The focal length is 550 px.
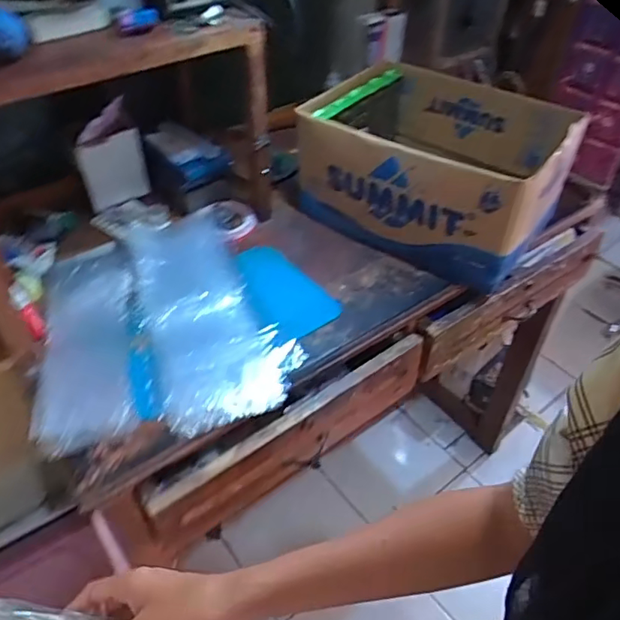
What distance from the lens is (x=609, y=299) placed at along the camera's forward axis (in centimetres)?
201.7

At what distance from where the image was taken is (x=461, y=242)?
0.743m

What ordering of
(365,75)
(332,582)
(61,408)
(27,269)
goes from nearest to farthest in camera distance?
(332,582)
(61,408)
(27,269)
(365,75)

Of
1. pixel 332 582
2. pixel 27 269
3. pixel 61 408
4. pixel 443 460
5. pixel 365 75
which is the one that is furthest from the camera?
pixel 443 460

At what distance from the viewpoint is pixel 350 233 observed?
861mm

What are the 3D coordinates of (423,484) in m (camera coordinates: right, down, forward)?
(0.287, 0.440, 1.393)

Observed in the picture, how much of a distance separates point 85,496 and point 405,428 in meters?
1.084

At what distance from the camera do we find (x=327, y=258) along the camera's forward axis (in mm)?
823

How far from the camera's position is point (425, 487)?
1388mm

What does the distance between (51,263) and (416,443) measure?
3.438ft

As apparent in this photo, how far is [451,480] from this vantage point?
140.7 centimetres

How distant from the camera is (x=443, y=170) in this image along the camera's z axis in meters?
0.683

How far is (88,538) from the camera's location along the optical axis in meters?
0.930

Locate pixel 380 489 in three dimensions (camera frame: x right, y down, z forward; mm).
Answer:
(175, 442, 1365)

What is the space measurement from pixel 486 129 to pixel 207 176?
1.486 feet

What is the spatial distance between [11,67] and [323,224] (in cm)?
46.7

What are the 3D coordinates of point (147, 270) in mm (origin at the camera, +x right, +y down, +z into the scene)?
(-227, -55, 771)

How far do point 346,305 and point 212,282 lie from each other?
18.8 cm

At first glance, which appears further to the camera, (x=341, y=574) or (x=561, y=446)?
(x=341, y=574)

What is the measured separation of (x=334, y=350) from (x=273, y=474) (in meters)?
0.171

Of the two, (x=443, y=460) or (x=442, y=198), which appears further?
(x=443, y=460)

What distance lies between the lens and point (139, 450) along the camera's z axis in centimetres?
59.1

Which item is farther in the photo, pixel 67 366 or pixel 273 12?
pixel 273 12
